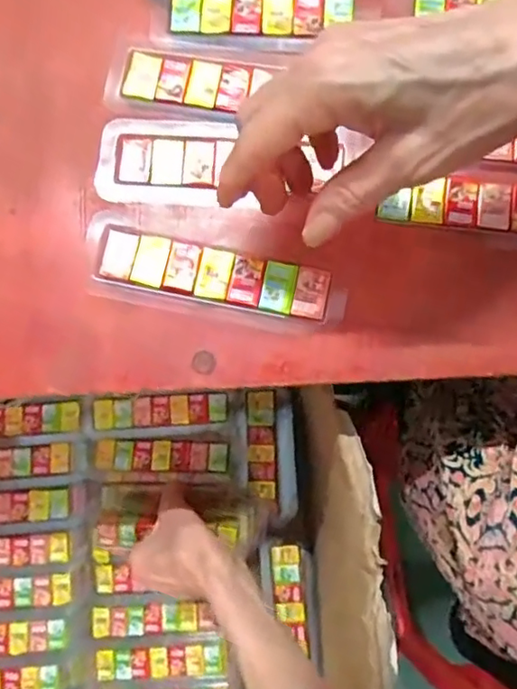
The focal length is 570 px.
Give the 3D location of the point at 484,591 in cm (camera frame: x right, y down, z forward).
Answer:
(13.6, 14.9, 35.4)

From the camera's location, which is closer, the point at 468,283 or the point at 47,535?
the point at 468,283

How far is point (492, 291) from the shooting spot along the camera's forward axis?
29.6cm

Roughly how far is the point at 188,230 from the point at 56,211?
0.245 feet

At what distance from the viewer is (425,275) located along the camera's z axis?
0.972 feet

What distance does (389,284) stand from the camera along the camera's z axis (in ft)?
0.97

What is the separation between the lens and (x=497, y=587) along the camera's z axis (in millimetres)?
347

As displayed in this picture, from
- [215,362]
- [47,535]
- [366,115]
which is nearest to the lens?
[366,115]

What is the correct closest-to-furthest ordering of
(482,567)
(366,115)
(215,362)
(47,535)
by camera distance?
(366,115), (215,362), (482,567), (47,535)

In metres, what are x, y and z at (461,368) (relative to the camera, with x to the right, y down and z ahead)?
(0.103, 0.012, 0.294)

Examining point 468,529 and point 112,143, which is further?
point 468,529

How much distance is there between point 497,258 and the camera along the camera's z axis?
293 mm

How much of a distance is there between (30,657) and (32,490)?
0.15 metres

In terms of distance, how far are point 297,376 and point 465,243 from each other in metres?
0.11

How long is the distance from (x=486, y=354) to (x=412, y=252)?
65 mm

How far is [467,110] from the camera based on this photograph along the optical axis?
18.3 cm

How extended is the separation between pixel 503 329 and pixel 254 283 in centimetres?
13.0

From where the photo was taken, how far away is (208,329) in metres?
0.29

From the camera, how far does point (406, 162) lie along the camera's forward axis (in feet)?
0.65

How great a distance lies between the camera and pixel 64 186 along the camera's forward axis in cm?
30.4

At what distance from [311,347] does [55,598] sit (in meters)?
0.38

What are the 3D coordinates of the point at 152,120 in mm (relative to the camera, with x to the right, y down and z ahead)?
(-57, -122, 303)

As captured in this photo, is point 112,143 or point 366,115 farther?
point 112,143
